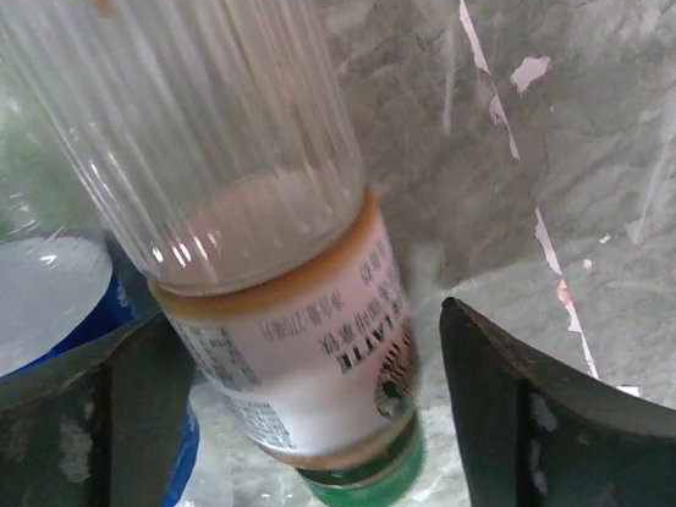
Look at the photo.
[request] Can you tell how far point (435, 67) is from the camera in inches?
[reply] 4.7in.
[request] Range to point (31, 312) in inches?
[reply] 4.7in.
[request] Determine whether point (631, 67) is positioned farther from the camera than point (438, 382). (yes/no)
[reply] No.
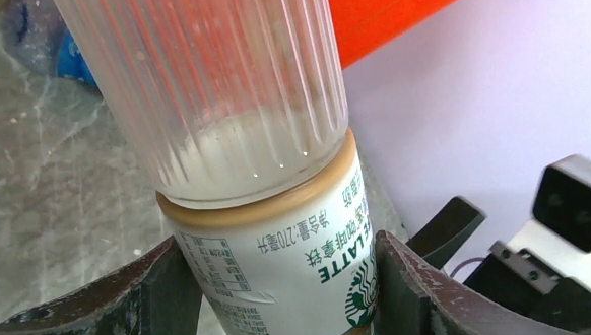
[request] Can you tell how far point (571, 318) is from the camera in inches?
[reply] 8.4in.
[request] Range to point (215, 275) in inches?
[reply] 4.2in.
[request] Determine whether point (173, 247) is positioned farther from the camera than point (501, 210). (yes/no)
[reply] No.
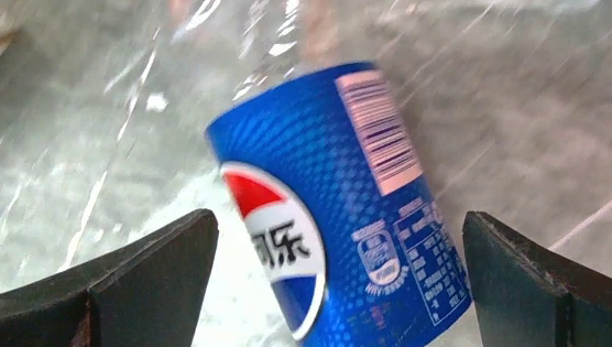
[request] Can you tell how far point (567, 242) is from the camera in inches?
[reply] 6.3in.
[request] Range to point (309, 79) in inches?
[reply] 4.8in.
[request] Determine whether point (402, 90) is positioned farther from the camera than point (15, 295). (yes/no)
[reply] Yes.
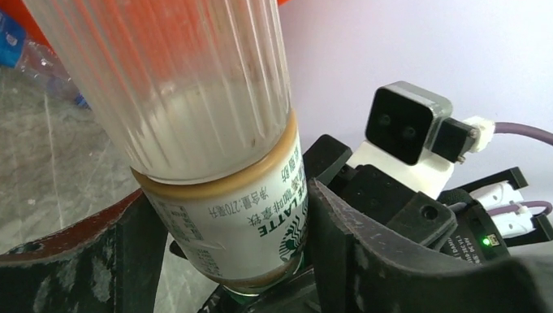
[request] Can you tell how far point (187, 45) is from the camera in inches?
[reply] 3.0in.
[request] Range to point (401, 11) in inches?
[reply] 26.3in.
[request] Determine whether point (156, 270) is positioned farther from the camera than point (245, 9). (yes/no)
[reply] Yes.
